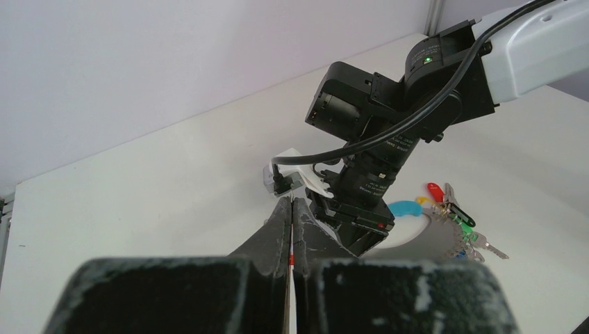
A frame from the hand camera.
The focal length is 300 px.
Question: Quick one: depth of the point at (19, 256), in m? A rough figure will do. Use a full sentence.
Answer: The camera is separated from the point at (19, 256) by 0.48 m.

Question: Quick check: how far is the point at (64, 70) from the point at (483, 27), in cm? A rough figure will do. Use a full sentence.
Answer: The 3D distance between the point at (64, 70) and the point at (483, 27) comes to 62 cm.

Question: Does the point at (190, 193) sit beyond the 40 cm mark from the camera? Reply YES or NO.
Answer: YES.

